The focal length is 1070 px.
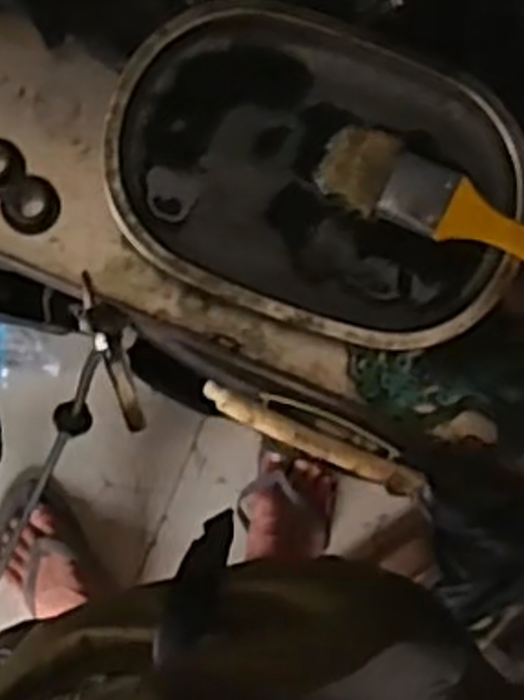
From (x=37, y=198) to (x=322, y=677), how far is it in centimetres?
27.9

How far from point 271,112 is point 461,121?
10.0 centimetres

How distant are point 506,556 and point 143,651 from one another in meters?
0.594

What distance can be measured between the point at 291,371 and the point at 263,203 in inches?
3.54

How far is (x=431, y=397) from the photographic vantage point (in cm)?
56.9

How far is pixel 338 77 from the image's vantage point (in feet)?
1.860

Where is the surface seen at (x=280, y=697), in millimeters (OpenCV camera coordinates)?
(7, 141, 440)

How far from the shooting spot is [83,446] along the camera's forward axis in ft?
4.505

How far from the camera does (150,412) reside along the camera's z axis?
1.411 m

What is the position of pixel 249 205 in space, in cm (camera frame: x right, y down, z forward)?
(-0.7, -7.6, 55.9)

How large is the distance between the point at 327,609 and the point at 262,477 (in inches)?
32.89

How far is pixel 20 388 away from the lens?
1.365 m

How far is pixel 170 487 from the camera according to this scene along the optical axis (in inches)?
55.55

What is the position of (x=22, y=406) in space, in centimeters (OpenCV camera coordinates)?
(-31.2, 7.3, 137.5)

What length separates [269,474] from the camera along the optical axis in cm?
138.8

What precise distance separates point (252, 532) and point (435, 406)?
83.0 centimetres

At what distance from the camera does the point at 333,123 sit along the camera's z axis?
56.1 cm

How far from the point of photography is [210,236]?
1.819ft
